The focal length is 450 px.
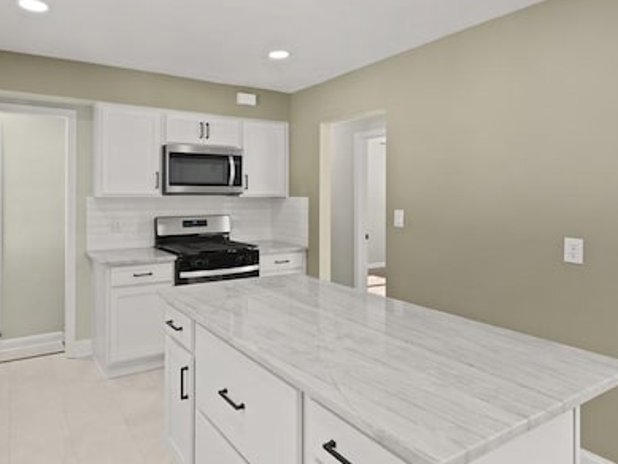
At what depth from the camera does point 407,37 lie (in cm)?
306

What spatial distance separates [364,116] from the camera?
3836 mm

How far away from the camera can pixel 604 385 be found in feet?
4.16

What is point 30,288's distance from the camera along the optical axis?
3.90 meters

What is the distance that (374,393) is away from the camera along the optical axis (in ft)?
3.73

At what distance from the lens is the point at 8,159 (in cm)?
364

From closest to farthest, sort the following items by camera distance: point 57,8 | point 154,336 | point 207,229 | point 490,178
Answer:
point 57,8 → point 490,178 → point 154,336 → point 207,229

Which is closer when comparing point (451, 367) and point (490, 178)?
point (451, 367)

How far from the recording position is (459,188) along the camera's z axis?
305 centimetres

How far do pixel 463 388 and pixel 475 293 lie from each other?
190 cm

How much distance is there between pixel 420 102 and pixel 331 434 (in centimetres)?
266

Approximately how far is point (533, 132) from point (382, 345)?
180 centimetres

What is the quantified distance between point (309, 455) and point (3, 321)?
371cm

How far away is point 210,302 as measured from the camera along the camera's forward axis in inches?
76.4

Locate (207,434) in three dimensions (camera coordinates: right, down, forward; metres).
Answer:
(-0.41, 0.78, 1.79)

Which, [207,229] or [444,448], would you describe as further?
[207,229]

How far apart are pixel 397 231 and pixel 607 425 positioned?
1579mm

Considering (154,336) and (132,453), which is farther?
(154,336)

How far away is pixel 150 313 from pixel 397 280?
1.91m

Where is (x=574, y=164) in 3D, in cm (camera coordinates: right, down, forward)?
(133, -36, 249)

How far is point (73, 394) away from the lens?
3.02 meters

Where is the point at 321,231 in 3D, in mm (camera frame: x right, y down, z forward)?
(95, -22, 4408)

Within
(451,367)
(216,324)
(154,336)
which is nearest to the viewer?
(451,367)
